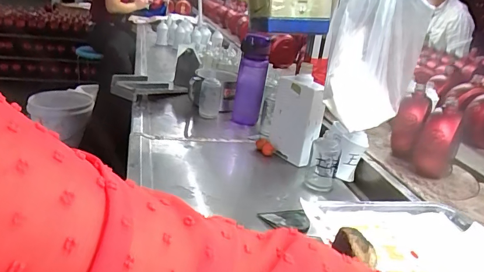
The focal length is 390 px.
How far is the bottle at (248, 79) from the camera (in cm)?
100.3
